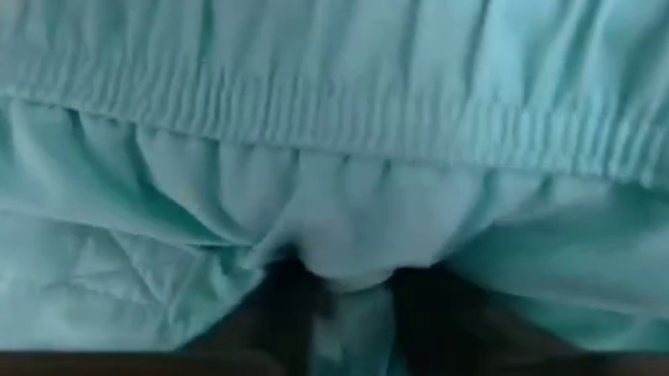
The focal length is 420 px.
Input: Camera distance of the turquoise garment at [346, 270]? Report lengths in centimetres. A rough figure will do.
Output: 9
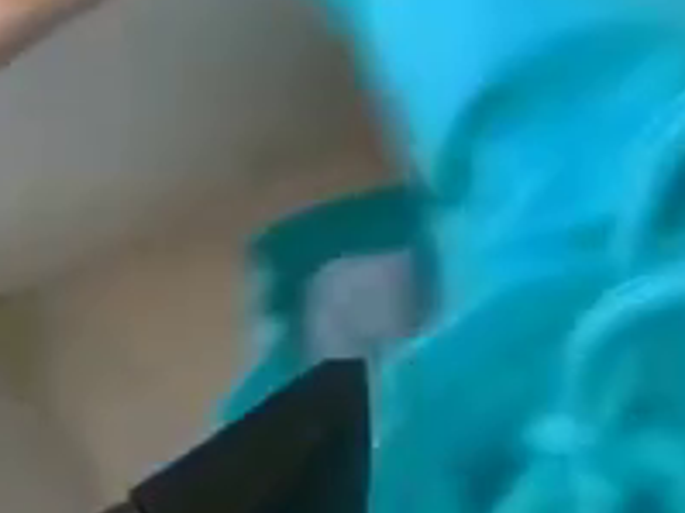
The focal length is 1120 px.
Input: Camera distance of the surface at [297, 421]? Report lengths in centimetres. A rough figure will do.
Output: 9
